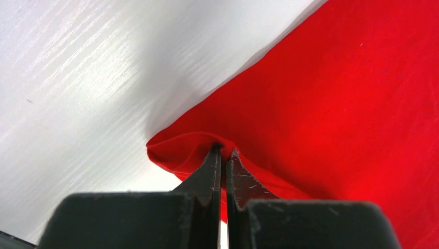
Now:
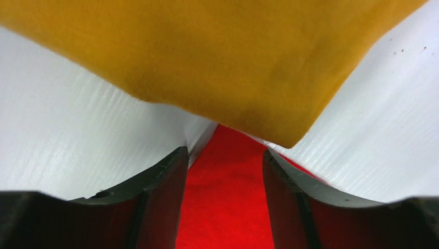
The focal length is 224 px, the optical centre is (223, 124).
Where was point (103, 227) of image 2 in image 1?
on the gripper
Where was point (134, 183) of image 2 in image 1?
on the gripper
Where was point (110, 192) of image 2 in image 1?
on the gripper
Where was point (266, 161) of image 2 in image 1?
on the gripper
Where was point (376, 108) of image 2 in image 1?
out of view
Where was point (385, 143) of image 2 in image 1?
out of view
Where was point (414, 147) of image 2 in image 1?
out of view
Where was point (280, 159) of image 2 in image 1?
on the gripper
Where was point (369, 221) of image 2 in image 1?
on the gripper
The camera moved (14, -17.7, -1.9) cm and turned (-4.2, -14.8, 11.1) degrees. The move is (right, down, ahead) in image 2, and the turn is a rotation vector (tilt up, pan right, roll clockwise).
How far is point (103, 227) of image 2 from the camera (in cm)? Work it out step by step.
Match in image 1: it moves with the camera, so can't triangulate
Estimated depth ~ 5.2 cm
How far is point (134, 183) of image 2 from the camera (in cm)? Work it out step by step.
Match in image 1: it moves with the camera, so can't triangulate
Estimated depth ~ 8.7 cm
